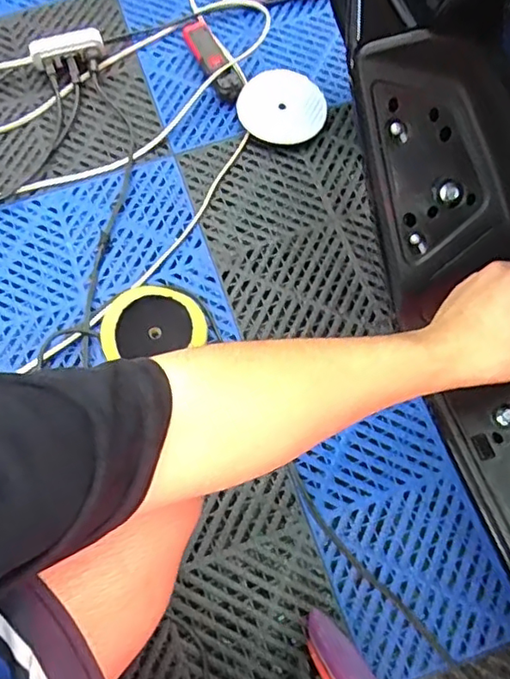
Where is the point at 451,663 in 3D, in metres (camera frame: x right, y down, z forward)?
(0.225, 0.373, 0.701)

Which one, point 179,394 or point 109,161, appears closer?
point 179,394

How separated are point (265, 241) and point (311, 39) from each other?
0.411m

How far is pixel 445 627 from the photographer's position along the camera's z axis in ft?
2.370

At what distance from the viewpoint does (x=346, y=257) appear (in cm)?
89.3

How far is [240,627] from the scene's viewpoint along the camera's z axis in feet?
2.386

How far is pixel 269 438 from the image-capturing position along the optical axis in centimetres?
37.0

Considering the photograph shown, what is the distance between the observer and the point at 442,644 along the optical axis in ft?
2.354

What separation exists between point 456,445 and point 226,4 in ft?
2.909

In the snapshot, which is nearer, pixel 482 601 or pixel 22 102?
pixel 482 601

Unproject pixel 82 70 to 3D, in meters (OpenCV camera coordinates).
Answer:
(-0.295, -0.462, 0.994)

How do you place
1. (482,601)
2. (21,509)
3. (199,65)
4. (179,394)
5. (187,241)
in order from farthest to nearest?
1. (199,65)
2. (187,241)
3. (482,601)
4. (179,394)
5. (21,509)

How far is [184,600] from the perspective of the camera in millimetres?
742

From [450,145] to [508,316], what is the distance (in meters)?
0.153

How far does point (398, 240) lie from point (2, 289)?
635mm

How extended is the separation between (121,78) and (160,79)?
0.070 metres

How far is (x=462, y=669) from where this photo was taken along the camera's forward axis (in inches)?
27.97

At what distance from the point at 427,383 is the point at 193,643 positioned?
0.490m

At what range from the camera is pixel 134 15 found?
1.049 meters

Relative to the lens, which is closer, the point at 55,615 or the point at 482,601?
the point at 55,615

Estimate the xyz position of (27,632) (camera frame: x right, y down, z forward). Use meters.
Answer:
(-0.138, 0.178, 0.360)

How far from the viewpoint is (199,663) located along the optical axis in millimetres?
705

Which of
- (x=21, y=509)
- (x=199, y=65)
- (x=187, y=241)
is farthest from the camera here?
(x=199, y=65)
